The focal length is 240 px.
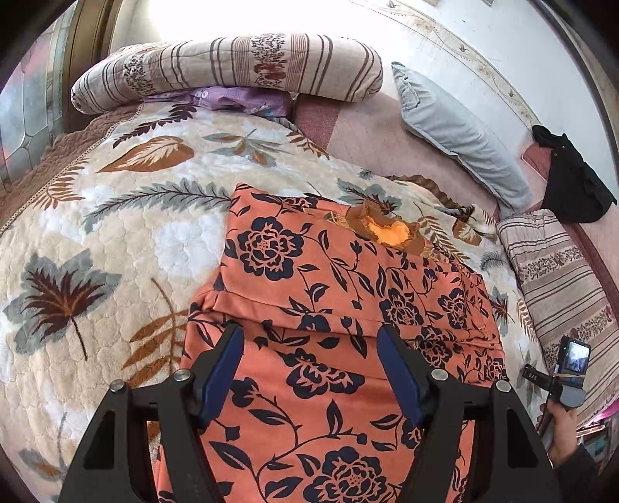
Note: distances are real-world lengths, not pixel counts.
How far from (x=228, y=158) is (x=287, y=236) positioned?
21.6 cm

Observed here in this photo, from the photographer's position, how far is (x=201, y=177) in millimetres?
308

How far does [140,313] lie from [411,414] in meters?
0.214

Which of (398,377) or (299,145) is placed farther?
(299,145)

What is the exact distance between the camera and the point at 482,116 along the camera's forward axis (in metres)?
0.631

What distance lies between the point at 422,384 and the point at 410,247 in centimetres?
34.5

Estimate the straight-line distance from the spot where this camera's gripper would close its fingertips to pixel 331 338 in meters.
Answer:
0.110

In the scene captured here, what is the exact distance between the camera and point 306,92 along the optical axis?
0.405 metres

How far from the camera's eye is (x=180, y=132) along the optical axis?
365mm

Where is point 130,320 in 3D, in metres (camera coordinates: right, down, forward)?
(-0.156, 0.048, 0.162)

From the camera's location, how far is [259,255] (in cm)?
23.7

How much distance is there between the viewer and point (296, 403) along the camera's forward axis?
0.563 ft

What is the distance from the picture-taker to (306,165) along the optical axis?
1.460ft

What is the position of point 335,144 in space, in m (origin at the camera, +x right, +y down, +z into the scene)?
(0.067, -0.301, 0.533)

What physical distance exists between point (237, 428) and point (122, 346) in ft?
0.381

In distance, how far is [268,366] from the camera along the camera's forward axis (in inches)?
6.76

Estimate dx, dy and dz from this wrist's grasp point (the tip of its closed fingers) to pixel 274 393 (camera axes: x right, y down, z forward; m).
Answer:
(-0.027, 0.068, 0.040)

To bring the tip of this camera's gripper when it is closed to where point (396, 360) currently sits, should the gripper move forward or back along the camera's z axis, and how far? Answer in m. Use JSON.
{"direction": "back", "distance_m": 0.043}

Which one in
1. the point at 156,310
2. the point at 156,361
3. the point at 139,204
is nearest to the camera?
the point at 156,361

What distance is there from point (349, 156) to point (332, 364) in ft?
1.657

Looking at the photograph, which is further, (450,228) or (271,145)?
(450,228)

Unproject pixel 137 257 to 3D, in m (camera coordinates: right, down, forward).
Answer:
(-0.178, -0.009, 0.202)

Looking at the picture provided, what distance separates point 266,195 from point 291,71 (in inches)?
11.14

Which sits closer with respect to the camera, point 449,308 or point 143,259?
point 143,259

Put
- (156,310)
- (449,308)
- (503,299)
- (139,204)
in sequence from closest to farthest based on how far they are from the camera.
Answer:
(156,310), (139,204), (449,308), (503,299)

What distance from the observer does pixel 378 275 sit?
29.2 cm

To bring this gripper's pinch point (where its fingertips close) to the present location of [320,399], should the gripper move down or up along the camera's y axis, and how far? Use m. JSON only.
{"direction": "down", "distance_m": 0.078}
